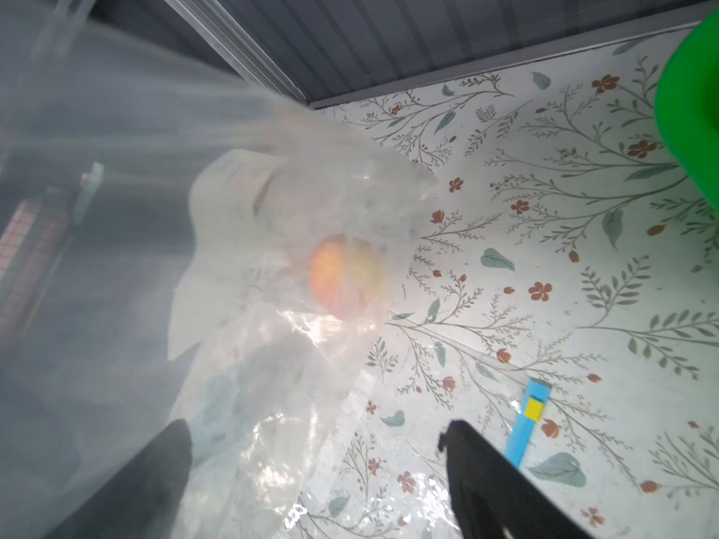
is the surface at (610, 400) further away than 4 inches from cam
[A] Yes
[B] No
[A]
What distance separates the surface at (627, 114) from the surface at (129, 488)?
[A] 15.6 inches
[B] 32.2 inches
[A]
Checking: how far is the surface at (186, 422) from my camera right now?
[A] 9.2 inches
[B] 19.2 inches
[C] 13.3 inches
[D] 6.4 inches
[A]
So how far away from us is the surface at (676, 267) in this picture?
[A] 9.5 inches
[B] 5.3 inches
[C] 17.2 inches
[A]
Depth of the surface at (487, 82) minus depth of the surface at (129, 488)?
[A] 12.5 inches
[B] 7.4 inches
[C] 21.1 inches
[D] 35.7 inches
[A]
Between the surface at (627, 114) and the surface at (435, 22), which is further from where the shot was taken?
[A] the surface at (627, 114)
[B] the surface at (435, 22)
[B]
how far the surface at (676, 267) from the surface at (610, 400)
[A] 6.8 inches
[B] 2.2 inches
[C] 3.9 inches
[C]
Find the distance between the surface at (186, 422) and the surface at (487, 82).
[A] 31.1 inches
[B] 18.2 inches
[C] 10.6 inches
[B]
